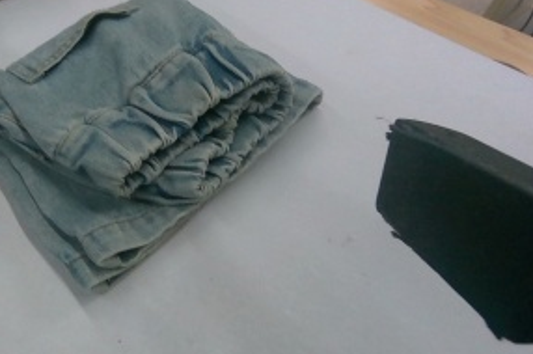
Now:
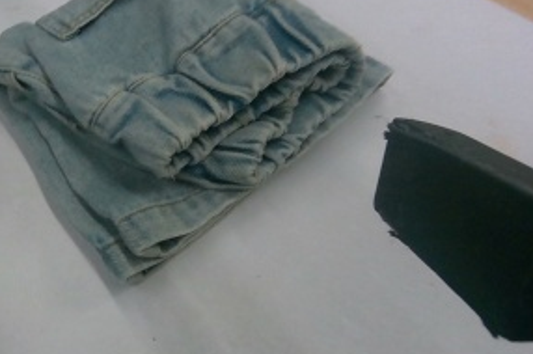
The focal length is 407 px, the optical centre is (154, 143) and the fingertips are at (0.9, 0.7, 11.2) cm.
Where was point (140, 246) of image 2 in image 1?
[101, 257]
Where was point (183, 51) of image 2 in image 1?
[134, 86]
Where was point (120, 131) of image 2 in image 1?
[80, 159]
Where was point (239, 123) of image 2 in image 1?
[185, 145]
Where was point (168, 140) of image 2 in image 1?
[120, 164]
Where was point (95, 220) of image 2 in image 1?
[63, 239]
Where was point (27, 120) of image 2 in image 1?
[1, 155]
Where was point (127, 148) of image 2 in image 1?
[88, 173]
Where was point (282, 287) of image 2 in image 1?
[232, 287]
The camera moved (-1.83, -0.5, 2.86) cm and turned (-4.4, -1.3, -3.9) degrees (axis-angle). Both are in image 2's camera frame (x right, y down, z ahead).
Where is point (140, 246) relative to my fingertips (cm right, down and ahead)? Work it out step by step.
Same point in image 1: (101, 257)
Lens distortion: small
Without the rotation = (101, 257) rotated by (4.4, 1.3, 3.9) degrees = (105, 220)
Parallax in x = 105 - 140 = -35 px
Pixels from centre = 105 - 154 = -49 px
Depth = (focal length · move right - pixels from centre · move ahead) / parallax = (407 · (-1.83) - (-49) · 2.86) / (-35) = (-744.81 - (-140.14)) / (-35) = -604.67 / (-35) = 17.3 cm
Right of the camera = (x - centre x) · depth / focal length = (140 - 154) · 17.3 / 407 = -0.6 cm
Down from the camera = (y - centre y) · depth / focal length = (246 - 143) · 17.3 / 407 = 4.4 cm
Offset = (right, down, depth) - fingertips = (-0.6, 4.4, 17.3) - (0.9, 0.7, 11.2) = (-1.5, 3.7, 6.1) cm
Would the fingertips close on that exact spot? no
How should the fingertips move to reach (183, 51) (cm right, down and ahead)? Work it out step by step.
Same point in image 1: (134, 86)
Lens distortion: small
Without the rotation = (134, 86) rotated by (4.4, 1.3, 3.9) degrees = (148, 53)
Parallax in x = 148 - 183 = -35 px
Pixels from centre = 148 - 154 = -6 px
Depth = (focal length · move right - pixels from centre · move ahead) / parallax = (407 · (-1.83) - (-6) · 2.86) / (-35) = (-744.81 - (-17.16)) / (-35) = -727.65 / (-35) = 20.8 cm
Right of the camera = (x - centre x) · depth / focal length = (183 - 154) · 20.8 / 407 = 1.5 cm
Down from the camera = (y - centre y) · depth / focal length = (51 - 143) · 20.8 / 407 = -4.7 cm
Offset = (right, down, depth) - fingertips = (1.5, -4.7, 20.8) - (0.9, 0.7, 11.2) = (0.6, -5.4, 9.6) cm
Would the fingertips close on that exact spot? no
